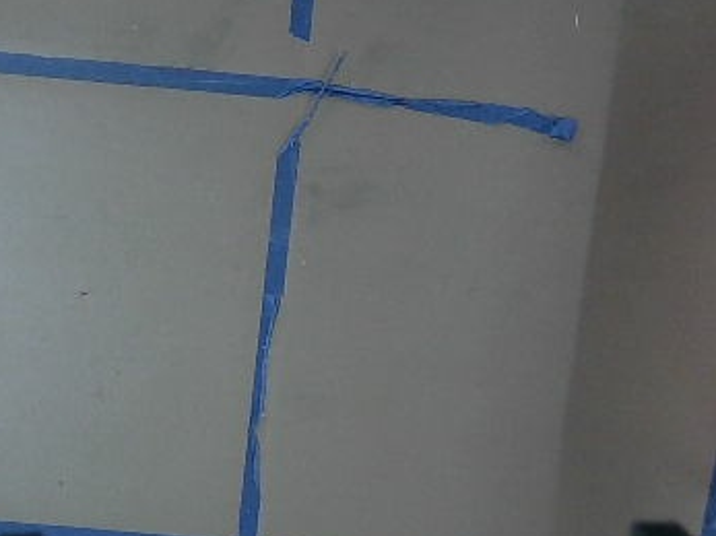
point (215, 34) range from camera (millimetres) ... 436
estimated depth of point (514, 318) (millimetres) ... 484
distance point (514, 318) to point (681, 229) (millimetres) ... 91
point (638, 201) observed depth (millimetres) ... 476
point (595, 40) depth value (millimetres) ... 455
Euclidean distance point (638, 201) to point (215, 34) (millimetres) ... 218
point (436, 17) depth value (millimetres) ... 445
